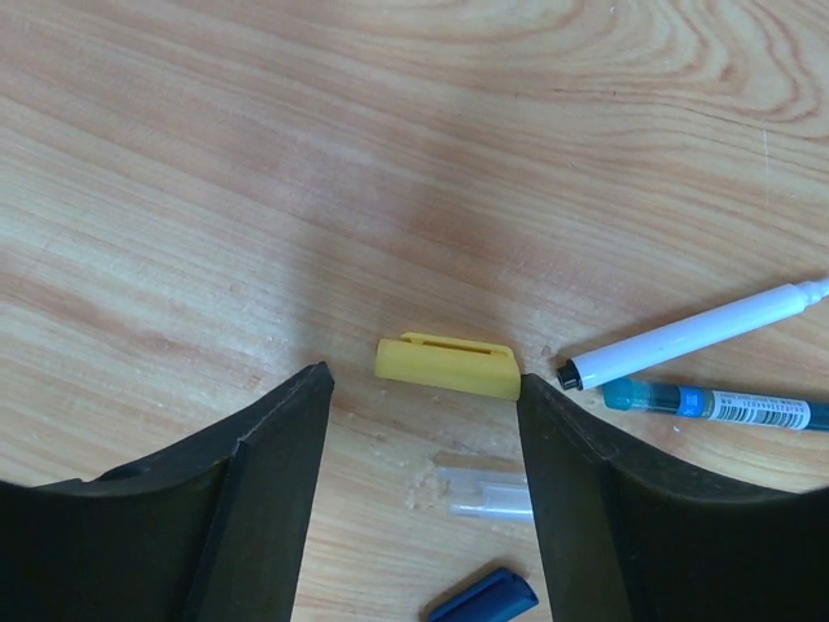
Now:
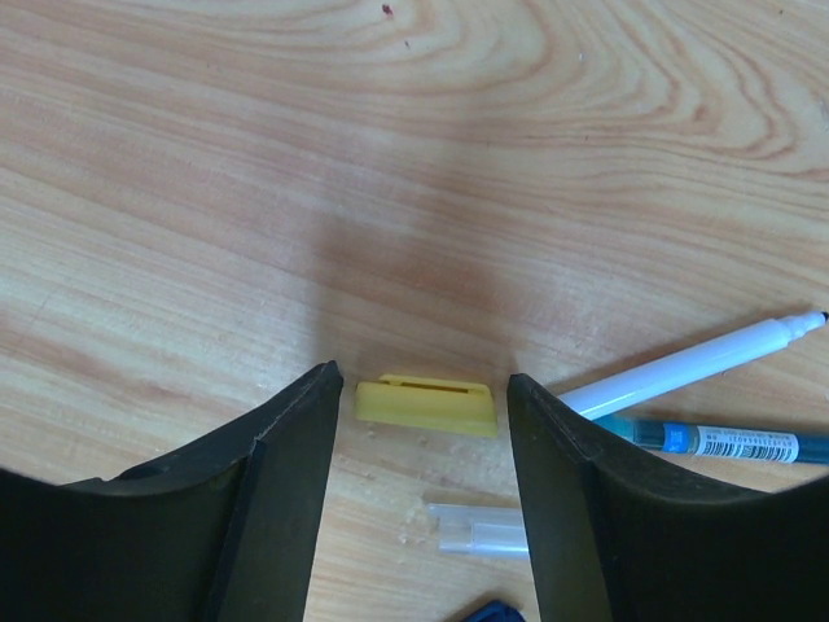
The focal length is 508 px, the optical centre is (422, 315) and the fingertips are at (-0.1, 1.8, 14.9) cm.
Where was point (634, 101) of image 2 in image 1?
[662, 58]
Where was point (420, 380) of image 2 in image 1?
[441, 339]
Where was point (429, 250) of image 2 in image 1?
[451, 203]
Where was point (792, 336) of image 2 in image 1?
[808, 301]
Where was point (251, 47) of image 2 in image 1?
out of view
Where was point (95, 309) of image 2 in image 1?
[101, 253]
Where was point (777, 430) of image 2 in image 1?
[789, 397]
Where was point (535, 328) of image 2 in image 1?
[554, 287]
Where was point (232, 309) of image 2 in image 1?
[246, 257]
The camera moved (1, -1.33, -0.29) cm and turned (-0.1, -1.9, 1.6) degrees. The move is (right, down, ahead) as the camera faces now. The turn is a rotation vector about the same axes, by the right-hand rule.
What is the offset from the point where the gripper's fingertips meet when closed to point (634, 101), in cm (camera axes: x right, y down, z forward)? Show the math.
Match in image 1: (662, 58)
Lens distortion: small
Without the rotation = (662, 58) rotated by (0.1, 1.9, -1.6) degrees = (676, 46)
Shift in y = 46 - 101 = -55 px
Pixels from centre = 46 - 315 = -269 px
Depth = (focal length × move down - pixels from centre × move ahead) / shift = (508 × (-1.33) - (-269) × (-0.29)) / (-55) = (-675.64 - 78.01) / (-55) = -753.65 / (-55) = 13.7 cm
Right of the camera = (x - centre x) × depth / focal length = (634 - 422) × 13.7 / 508 = 5.7 cm
Down from the camera = (y - centre y) × depth / focal length = (101 - 315) × 13.7 / 508 = -5.8 cm
Offset = (right, down, depth) - fingertips = (5.7, -5.8, 13.7) - (-0.1, 1.8, 14.9) = (5.8, -7.6, -1.2) cm
Between the fingers? no
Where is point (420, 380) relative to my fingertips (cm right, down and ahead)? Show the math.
Match in image 1: (441, 339)
Lens distortion: small
Without the rotation = (441, 339) rotated by (0.1, 1.9, -1.6) degrees = (459, 337)
Shift in y = 337 - 380 = -43 px
Pixels from centre = 337 - 315 = 22 px
Depth = (focal length × move down - pixels from centre × move ahead) / shift = (508 × (-1.33) - 22 × (-0.29)) / (-43) = (-675.64 - (-6.38)) / (-43) = -669.26 / (-43) = 15.6 cm
Right of the camera = (x - centre x) × depth / focal length = (420 - 422) × 15.6 / 508 = -0.1 cm
Down from the camera = (y - centre y) × depth / focal length = (380 - 315) × 15.6 / 508 = 2.0 cm
Offset = (right, down, depth) - fingertips = (-0.1, 2.0, 15.6) - (-0.1, 1.8, 14.9) = (0.0, 0.2, 0.7) cm
Between the fingers? yes
